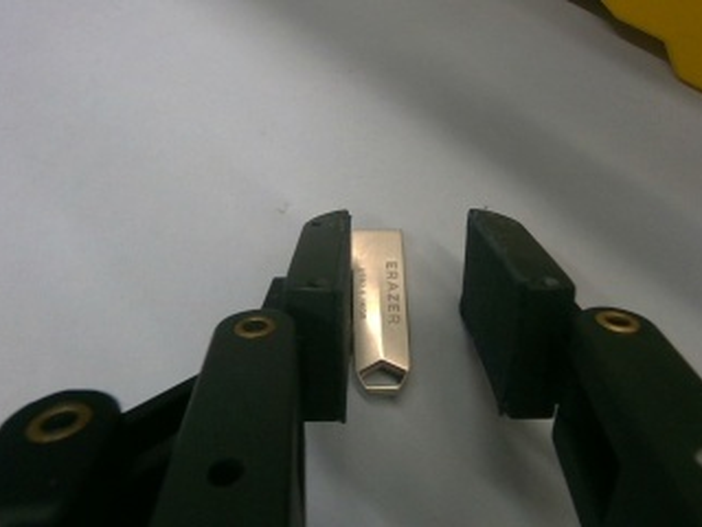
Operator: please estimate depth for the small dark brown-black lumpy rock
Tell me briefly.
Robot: The camera can't see the small dark brown-black lumpy rock from here.
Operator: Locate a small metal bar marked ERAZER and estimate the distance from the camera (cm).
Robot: (382,315), 10.2 centimeters
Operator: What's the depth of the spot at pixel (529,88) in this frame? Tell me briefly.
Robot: The depth is 13.8 centimeters.
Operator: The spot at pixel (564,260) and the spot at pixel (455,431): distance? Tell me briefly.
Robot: Estimated: 4.9 centimeters.
